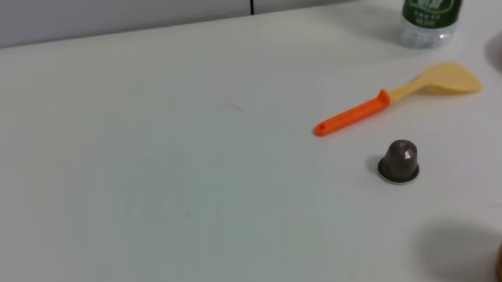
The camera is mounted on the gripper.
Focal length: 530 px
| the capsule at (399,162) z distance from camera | 468 millimetres. |
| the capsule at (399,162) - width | 33 millimetres. |
